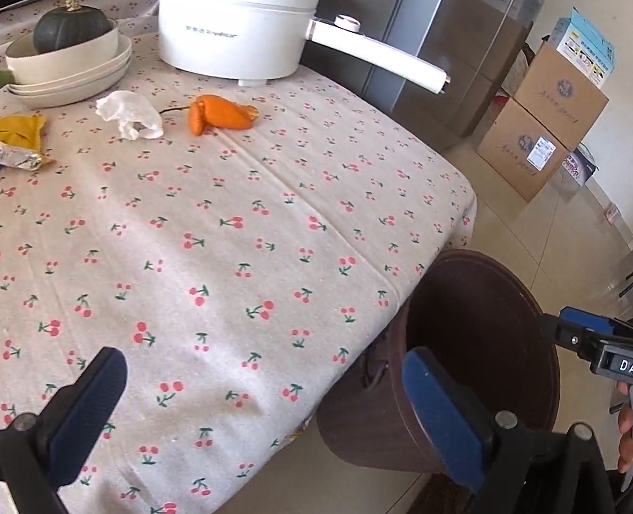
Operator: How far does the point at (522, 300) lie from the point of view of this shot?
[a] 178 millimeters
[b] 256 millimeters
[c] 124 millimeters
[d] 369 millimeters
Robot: d
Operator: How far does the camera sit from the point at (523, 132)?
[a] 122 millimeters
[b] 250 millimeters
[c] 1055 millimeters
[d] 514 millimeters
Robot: c
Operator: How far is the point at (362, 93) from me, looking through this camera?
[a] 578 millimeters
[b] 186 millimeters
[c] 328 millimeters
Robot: a
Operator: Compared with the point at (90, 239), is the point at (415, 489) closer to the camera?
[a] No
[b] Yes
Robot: a
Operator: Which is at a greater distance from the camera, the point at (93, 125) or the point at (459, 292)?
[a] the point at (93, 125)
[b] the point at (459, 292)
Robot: b
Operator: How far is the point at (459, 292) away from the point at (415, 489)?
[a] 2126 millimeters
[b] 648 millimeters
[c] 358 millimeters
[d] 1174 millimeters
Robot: c
